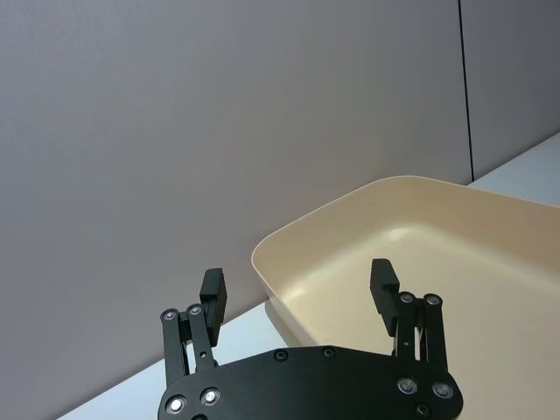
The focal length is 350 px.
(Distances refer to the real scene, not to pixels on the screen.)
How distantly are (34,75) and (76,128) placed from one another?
0.048m

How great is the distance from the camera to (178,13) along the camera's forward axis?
0.309 meters

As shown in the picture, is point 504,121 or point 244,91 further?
point 504,121

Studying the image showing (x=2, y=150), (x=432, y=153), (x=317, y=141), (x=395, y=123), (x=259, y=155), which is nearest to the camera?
(x=2, y=150)

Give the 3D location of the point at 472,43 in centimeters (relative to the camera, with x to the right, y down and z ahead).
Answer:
(28.4, -24.0, 50.7)

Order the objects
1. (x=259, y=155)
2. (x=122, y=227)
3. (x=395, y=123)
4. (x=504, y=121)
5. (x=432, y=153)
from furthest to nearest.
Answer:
(x=504, y=121), (x=432, y=153), (x=395, y=123), (x=259, y=155), (x=122, y=227)

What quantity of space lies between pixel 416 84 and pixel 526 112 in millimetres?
302

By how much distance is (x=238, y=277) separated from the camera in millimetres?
409

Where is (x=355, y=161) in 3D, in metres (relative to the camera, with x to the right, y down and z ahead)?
(0.098, -0.057, 0.454)

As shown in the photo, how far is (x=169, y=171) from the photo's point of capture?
34.1 centimetres

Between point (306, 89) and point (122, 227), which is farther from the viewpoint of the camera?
point (306, 89)

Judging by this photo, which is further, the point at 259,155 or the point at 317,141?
the point at 317,141

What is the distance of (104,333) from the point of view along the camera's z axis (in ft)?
1.144

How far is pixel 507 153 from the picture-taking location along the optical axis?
62.6cm

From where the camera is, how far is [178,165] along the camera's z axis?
13.53 inches

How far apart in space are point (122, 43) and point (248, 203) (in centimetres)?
19.6

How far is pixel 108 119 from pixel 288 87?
18.6 centimetres

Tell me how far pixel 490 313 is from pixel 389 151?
0.792 ft

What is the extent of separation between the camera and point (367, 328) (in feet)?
1.098

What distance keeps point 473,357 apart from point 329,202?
0.231m

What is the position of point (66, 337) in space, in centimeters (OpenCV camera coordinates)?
(-20.9, 12.9, 33.1)

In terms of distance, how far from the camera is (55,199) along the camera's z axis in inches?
11.77

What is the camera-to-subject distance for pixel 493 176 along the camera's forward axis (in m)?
0.585
